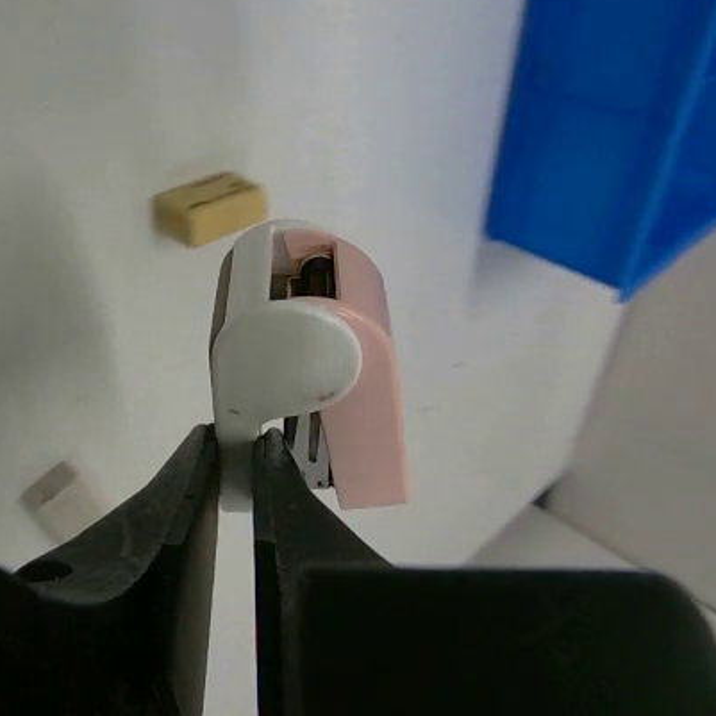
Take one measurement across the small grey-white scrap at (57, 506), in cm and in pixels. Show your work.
Physical span ≈ 2.2 cm
Edge pixels: (38, 523), (87, 483)
Span in the image = √((87 - 38)² + (523 - 483)²) = 63 px
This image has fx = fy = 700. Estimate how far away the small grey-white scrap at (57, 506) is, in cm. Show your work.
Distance from the camera = focal length · physical span / span in the image = 700 · 2.2 / 63 = 24.4 cm
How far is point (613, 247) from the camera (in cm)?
34.7
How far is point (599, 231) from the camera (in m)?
0.35
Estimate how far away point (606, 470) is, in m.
0.75
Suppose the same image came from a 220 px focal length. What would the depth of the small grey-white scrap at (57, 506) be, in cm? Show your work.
Distance from the camera = focal length · physical span / span in the image = 220 · 2.2 / 63 = 7.7 cm
